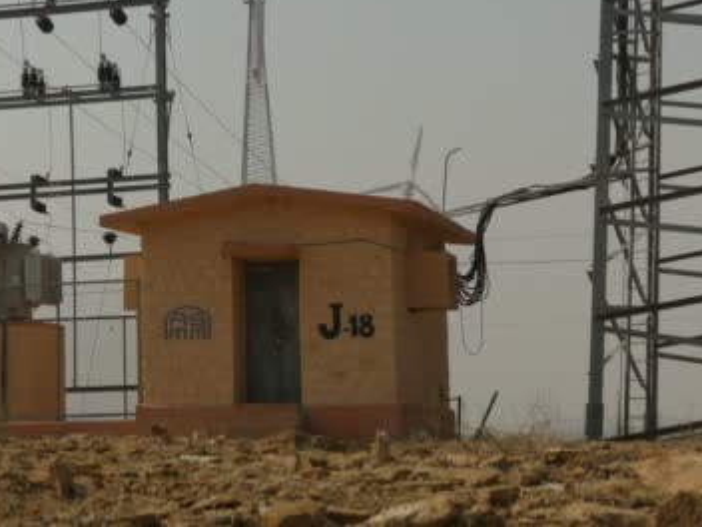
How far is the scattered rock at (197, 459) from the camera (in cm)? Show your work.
Edge pixels: (178, 458), (219, 460)
True size ≈ 35.2 cm
Apparent size = √((219 − 178)² + (460 − 458)²) = 41 px
Focal length ≈ 1860 px
Depth = focal length × true size ÷ apparent size = 1860 × 35.2 ÷ 41 = 1596.9 cm
